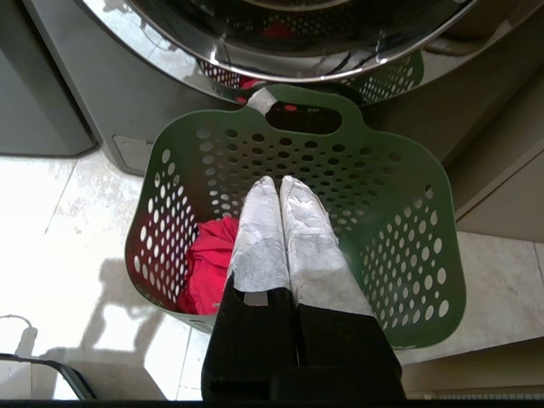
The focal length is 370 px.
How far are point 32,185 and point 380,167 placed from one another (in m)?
0.700

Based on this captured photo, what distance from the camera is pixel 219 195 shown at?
0.655 m

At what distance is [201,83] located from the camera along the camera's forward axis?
0.491 m

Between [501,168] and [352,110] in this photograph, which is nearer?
[352,110]

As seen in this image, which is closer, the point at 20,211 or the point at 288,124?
the point at 288,124

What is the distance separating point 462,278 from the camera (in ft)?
1.407

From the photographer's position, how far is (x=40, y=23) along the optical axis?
489mm

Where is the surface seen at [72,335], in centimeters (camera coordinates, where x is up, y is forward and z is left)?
(-23.4, 63.2, 35.3)

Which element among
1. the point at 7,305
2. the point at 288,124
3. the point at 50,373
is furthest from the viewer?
the point at 7,305

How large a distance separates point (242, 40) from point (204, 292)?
1.262 feet

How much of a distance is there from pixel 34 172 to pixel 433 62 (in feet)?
2.575

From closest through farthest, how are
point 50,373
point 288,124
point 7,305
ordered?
point 50,373 → point 288,124 → point 7,305

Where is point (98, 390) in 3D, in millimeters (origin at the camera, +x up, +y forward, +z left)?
(-311, 597, 290)

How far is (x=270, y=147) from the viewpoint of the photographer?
1.781ft

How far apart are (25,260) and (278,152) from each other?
0.538 m

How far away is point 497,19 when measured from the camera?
1.251 ft

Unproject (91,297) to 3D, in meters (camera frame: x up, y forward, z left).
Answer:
(-0.174, 0.665, 0.335)

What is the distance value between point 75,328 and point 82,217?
222 mm

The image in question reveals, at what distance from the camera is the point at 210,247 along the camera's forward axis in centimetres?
61.7

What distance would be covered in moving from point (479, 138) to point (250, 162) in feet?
1.240

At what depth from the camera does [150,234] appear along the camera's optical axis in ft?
1.523

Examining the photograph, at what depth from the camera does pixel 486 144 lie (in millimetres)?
621
